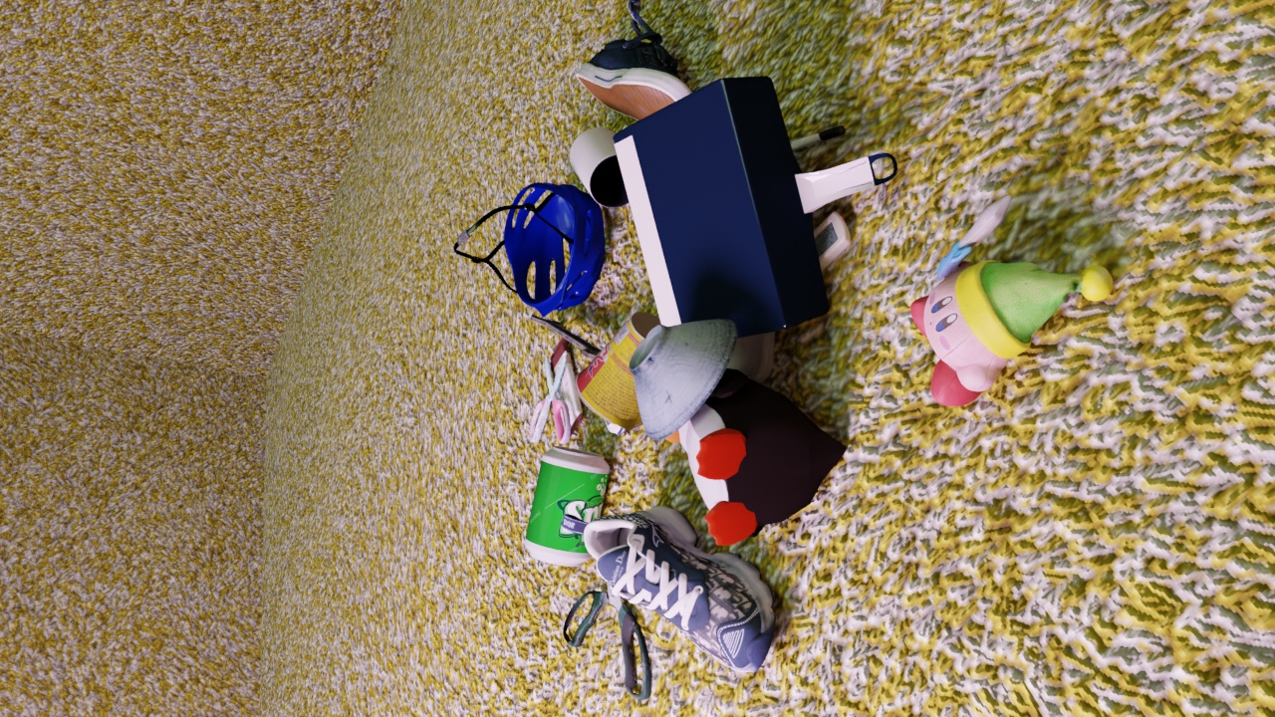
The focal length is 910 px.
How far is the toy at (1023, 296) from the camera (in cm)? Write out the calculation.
Opposite edges: (934, 399), (1104, 267)
Physical size ≈ 16.1 cm
Size in pixels = sqrt((1104 - 934)^2 + (399 - 267)^2) = 215 px
Depth = focal length * physical size / size in pixels = 910 * 16.1 / 215 = 68.1 cm
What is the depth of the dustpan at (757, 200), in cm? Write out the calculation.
Opposite edges: (619, 167), (897, 168)
Physical size ≈ 26.8 cm
Size in pixels = sqrt((897 - 619)^2 + (168 - 167)^2) = 278 px
Depth = focal length * physical size / size in pixels = 910 * 26.8 / 278 = 87.7 cm
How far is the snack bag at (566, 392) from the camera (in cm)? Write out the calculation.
Opposite edges: (560, 339), (566, 443)
Physical size ≈ 15.0 cm
Size in pixels = sqrt((566 - 560)^2 + (443 - 339)^2) = 104 px
Depth = focal length * physical size / size in pixels = 910 * 15.0 / 104 = 131.2 cm
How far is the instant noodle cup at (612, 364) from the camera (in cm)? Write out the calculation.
Opposite edges: (643, 312), (622, 429)
Physical size ≈ 14.1 cm
Size in pixels = sqrt((643 - 622)^2 + (429 - 312)^2) = 119 px
Depth = focal length * physical size / size in pixels = 910 * 14.1 / 119 = 107.8 cm
